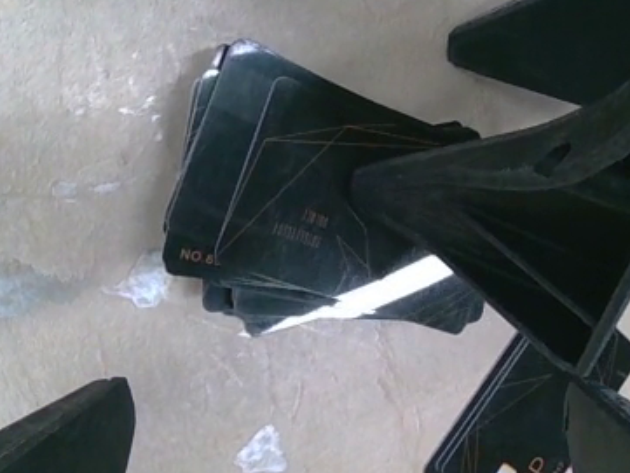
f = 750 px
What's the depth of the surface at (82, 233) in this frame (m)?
Depth: 0.215 meters.
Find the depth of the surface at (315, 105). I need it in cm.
20.9 centimeters or so.
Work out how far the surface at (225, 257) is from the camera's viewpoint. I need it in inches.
8.2 inches from the camera.
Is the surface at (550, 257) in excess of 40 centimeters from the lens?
no
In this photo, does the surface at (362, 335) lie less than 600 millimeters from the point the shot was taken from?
yes
